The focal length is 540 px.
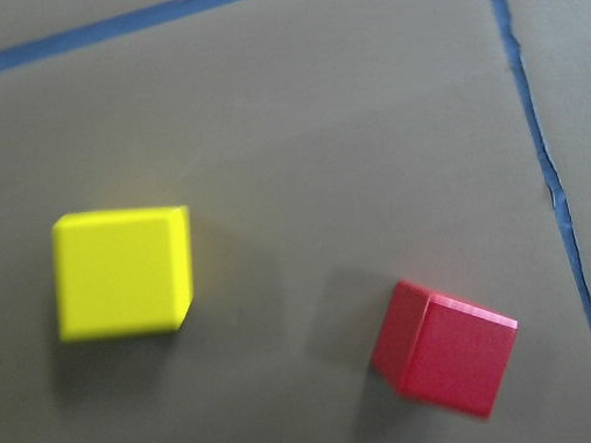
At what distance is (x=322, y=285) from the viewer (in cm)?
29.5

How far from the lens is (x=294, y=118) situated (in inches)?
11.41

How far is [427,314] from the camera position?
25.2 cm

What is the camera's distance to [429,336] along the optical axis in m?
0.253

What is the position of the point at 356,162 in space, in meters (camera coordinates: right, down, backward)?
(0.033, -0.032, -0.295)

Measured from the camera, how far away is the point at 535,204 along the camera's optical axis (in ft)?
1.016

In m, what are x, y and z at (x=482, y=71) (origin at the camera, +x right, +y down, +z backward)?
(0.106, -0.085, -0.302)

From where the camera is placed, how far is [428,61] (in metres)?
0.298

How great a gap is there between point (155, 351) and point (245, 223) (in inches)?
3.18

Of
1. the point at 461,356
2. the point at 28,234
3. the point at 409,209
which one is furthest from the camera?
the point at 409,209

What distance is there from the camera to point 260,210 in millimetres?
289

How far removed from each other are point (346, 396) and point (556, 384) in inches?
5.00

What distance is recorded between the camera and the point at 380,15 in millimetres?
294

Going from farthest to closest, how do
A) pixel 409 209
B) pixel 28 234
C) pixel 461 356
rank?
1. pixel 409 209
2. pixel 28 234
3. pixel 461 356

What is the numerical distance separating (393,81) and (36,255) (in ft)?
0.678

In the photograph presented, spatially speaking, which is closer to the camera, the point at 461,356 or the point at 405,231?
the point at 461,356

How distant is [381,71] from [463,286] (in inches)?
5.08

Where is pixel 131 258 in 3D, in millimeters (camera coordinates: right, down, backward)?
(-70, 16, -233)

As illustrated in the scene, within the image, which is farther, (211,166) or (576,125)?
(576,125)

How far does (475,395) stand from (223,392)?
0.422 feet

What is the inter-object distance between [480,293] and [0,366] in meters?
0.256

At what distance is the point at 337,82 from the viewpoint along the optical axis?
0.292 meters

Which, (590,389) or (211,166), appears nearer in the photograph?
(211,166)
